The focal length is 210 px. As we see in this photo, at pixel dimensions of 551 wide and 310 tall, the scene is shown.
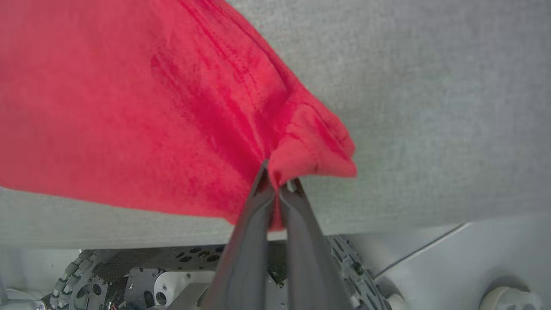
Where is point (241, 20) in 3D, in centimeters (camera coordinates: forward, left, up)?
(10.6, 1.7, 6.7)

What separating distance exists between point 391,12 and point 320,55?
3.8 cm

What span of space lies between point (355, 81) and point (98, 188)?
17.9cm

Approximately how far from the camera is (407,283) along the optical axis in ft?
1.23

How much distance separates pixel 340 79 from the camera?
0.11 meters

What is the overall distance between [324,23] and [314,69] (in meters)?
0.02

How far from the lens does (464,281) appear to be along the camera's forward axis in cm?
39.3

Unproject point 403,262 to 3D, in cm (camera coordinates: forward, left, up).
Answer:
(36.8, -23.1, -19.8)

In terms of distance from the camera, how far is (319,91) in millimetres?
112

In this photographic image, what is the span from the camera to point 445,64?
9.7 centimetres

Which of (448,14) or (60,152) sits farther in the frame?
(60,152)

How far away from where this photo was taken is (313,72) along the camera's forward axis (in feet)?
0.36

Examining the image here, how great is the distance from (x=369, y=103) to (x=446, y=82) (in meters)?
0.04

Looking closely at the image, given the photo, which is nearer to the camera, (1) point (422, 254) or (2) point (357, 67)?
(2) point (357, 67)

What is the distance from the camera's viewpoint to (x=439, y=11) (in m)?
0.09

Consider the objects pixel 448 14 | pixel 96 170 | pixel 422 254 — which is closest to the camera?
pixel 448 14

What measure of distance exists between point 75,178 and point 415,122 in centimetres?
21.9

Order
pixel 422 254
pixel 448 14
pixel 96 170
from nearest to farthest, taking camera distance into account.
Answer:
pixel 448 14, pixel 96 170, pixel 422 254

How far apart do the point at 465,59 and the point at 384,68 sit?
36mm

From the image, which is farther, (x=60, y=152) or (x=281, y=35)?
(x=60, y=152)

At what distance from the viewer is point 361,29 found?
103mm

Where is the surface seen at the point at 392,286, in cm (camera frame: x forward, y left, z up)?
(38.0, -22.1, -25.0)

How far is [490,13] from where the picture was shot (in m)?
0.09
